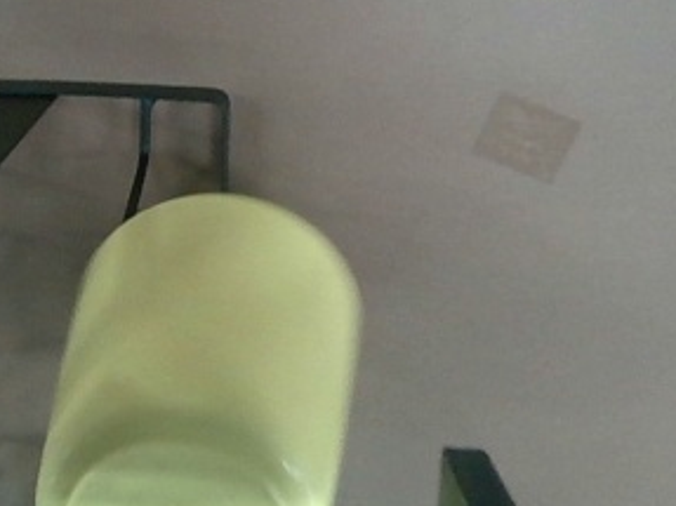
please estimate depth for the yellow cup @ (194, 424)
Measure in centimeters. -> The yellow cup @ (194, 424) lies at roughly 18.1 centimeters from the camera.
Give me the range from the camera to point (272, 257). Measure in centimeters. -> Point (272, 257) is at a depth of 22.7 centimeters.
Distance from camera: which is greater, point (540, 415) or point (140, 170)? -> In terms of distance to the camera, between point (540, 415) and point (140, 170) the larger belongs to point (540, 415).
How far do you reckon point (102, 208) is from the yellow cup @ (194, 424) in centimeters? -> Between point (102, 208) and the yellow cup @ (194, 424), the distance is 15.0 centimeters.
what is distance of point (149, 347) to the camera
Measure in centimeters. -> The depth of point (149, 347) is 19.5 centimeters.
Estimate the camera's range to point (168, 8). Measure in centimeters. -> The range from the camera to point (168, 8) is 28.5 centimeters.
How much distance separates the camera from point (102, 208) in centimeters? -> Seen from the camera, point (102, 208) lies at a depth of 31.3 centimeters.
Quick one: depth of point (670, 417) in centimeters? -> Along the camera's viewing axis, point (670, 417) is 35.8 centimeters out.
